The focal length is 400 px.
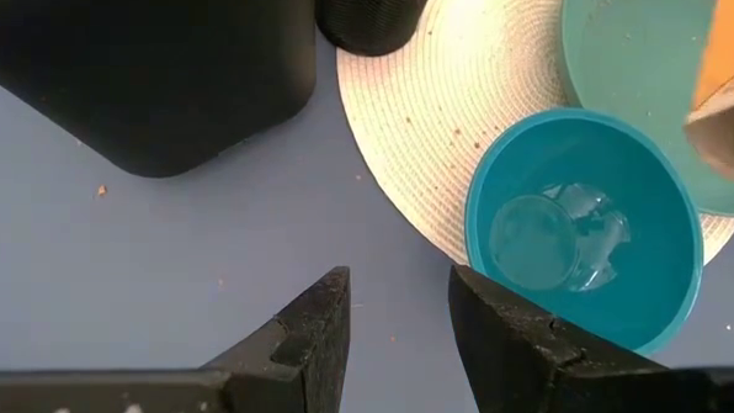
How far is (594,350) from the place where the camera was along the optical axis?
60 mm

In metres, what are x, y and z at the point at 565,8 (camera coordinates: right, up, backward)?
(0.148, 0.147, -0.294)

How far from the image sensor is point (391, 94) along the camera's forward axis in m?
0.305

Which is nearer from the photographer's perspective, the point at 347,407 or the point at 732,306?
the point at 347,407

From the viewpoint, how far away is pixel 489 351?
3.12 inches

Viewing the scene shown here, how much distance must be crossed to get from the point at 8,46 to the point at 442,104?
256 millimetres

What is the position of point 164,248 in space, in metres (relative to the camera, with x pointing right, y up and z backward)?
(-0.133, -0.027, -0.260)

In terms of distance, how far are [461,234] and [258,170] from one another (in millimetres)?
154

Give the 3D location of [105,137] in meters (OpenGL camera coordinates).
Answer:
(-0.129, 0.034, -0.196)

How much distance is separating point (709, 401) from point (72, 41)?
182 millimetres

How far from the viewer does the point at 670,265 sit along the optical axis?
24.6 centimetres

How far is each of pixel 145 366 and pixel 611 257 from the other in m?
0.315

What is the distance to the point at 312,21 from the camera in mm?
218

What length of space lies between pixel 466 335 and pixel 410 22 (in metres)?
0.245

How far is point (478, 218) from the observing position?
9.43 inches

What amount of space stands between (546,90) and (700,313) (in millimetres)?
221

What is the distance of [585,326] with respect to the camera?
23.8 cm

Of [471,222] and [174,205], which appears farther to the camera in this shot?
[174,205]

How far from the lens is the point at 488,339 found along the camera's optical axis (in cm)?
8.0

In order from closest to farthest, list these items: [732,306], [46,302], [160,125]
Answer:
1. [160,125]
2. [46,302]
3. [732,306]

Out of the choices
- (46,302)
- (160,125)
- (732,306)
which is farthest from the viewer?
(732,306)

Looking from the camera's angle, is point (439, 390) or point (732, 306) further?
point (732, 306)

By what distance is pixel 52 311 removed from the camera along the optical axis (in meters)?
0.242
